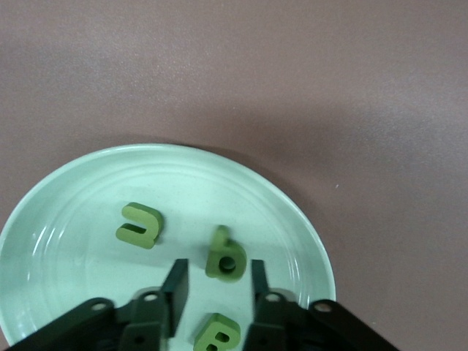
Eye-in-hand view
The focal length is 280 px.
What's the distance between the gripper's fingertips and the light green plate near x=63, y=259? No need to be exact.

About 10 cm

